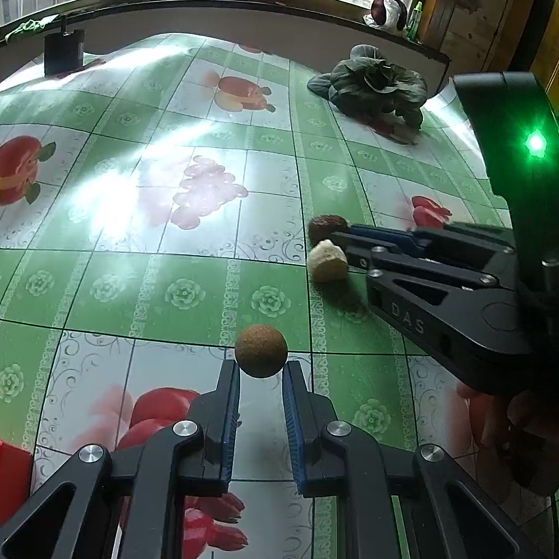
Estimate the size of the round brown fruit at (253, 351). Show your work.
Real span ~ 2.1 cm
Edge pixels: (234, 351), (287, 351)
Span in pixels = 287 - 234 = 53 px
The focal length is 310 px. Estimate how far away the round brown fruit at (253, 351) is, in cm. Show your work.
Distance from the camera = focal length * real span / span in pixels = 310 * 2.1 / 53 = 12.3 cm
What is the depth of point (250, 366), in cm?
12.1
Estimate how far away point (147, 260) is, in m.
0.19
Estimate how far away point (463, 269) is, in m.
0.12
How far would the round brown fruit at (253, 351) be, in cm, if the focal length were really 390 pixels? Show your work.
Distance from the camera = focal length * real span / span in pixels = 390 * 2.1 / 53 = 15.5 cm
